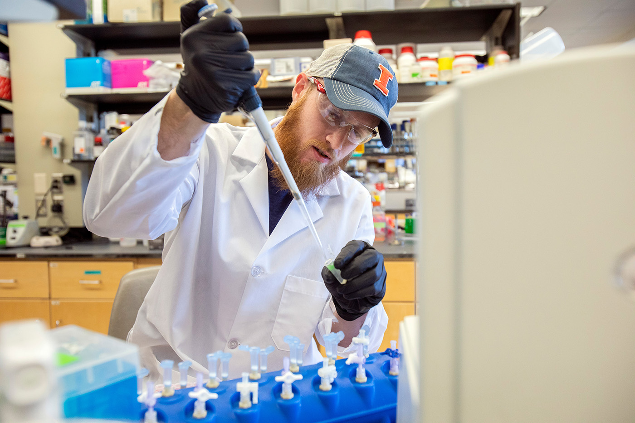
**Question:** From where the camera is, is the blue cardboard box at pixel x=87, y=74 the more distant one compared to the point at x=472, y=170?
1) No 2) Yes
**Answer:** 2

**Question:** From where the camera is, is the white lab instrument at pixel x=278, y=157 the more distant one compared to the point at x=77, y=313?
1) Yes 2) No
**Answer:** 2

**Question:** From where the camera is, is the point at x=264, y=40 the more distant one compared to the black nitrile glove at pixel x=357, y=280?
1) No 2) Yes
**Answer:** 2

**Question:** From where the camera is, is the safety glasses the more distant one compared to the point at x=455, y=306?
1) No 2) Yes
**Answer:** 2

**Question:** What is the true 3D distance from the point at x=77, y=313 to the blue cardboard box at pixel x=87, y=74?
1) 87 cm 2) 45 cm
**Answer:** 1

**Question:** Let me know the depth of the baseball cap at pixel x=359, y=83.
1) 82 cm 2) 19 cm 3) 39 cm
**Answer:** 1

